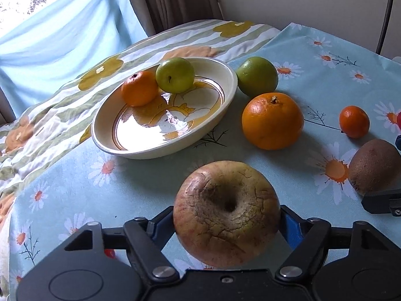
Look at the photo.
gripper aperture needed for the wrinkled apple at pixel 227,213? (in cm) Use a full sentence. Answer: The wrinkled apple at pixel 227,213 is roughly 6.5 centimeters across.
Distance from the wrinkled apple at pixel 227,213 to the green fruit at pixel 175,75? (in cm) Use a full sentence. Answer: The distance separating the green fruit at pixel 175,75 and the wrinkled apple at pixel 227,213 is roughly 21.7 centimeters.
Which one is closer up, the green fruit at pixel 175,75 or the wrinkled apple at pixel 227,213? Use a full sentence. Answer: Weighing the green fruit at pixel 175,75 against the wrinkled apple at pixel 227,213 for camera distance, the nearer is the wrinkled apple.
